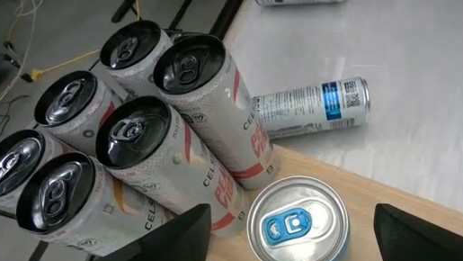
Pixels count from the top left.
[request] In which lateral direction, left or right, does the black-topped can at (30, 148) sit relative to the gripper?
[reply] The answer is left.
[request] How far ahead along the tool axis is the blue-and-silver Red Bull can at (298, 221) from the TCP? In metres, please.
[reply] 0.027 m or so.
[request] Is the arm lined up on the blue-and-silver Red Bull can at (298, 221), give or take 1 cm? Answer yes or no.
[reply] no
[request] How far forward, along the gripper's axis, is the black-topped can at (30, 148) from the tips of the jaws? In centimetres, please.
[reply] That'd be 9.5 cm.
